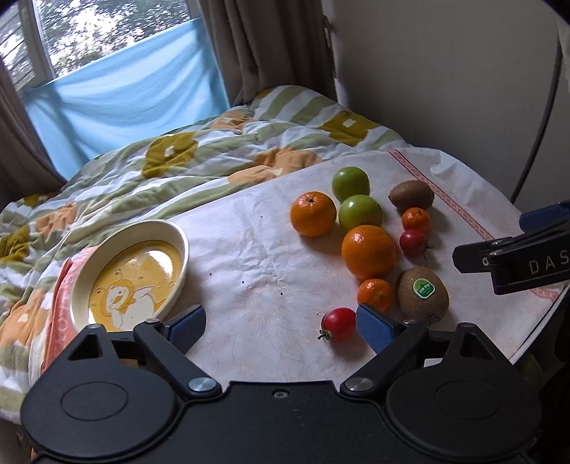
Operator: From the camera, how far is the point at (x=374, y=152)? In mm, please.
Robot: 456 mm.
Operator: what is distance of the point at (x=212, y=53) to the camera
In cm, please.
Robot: 116.5 cm.
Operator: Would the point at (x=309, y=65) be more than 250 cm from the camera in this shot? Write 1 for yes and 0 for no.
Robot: 0
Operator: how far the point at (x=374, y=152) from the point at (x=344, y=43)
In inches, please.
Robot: 41.8 in.
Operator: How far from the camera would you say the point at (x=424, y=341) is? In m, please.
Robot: 0.085 m.
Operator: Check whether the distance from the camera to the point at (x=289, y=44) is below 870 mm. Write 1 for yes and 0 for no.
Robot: 0
